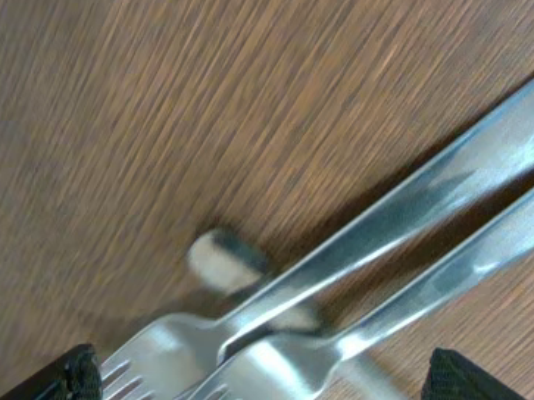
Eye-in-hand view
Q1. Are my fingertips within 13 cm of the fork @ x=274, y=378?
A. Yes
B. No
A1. A

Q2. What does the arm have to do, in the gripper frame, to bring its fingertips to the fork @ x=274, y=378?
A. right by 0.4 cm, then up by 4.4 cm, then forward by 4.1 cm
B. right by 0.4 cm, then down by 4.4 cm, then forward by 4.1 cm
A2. B

